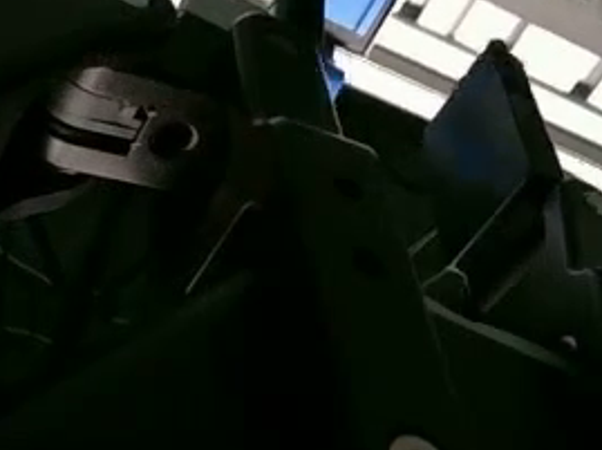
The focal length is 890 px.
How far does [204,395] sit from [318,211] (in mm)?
21

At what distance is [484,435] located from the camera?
8.3 centimetres

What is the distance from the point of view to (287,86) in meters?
0.108

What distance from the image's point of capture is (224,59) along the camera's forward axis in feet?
0.373

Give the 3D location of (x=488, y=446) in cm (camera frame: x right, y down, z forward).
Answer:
(1.7, 2.0, 8.2)

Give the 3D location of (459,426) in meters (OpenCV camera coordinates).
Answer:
(0.013, 0.016, 0.073)

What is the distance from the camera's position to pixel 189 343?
78mm

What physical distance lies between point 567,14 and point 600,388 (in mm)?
264

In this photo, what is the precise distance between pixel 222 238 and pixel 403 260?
0.073 ft

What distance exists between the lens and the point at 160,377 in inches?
2.93

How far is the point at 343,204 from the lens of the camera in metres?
0.089

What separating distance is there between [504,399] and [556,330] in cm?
1.8

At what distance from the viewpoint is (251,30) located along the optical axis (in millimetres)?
116

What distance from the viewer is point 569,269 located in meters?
0.108

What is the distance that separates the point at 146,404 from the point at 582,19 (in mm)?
295

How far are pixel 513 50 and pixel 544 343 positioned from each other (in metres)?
0.263

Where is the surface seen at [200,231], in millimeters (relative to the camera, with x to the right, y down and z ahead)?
(-12, 1, 105)

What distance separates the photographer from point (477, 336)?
0.306 ft
